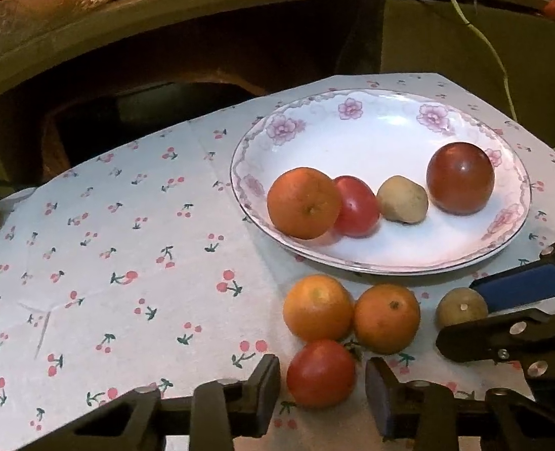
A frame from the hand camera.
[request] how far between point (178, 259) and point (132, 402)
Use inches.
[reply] 5.4
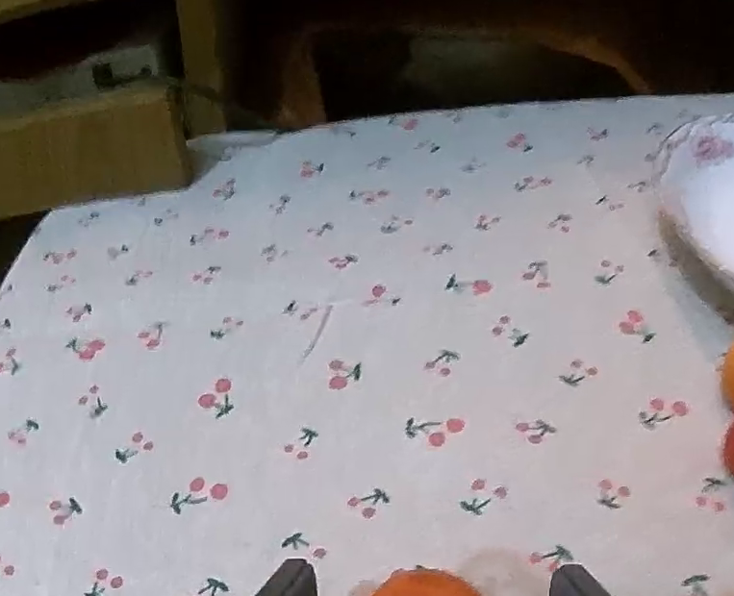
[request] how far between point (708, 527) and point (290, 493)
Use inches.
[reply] 5.1
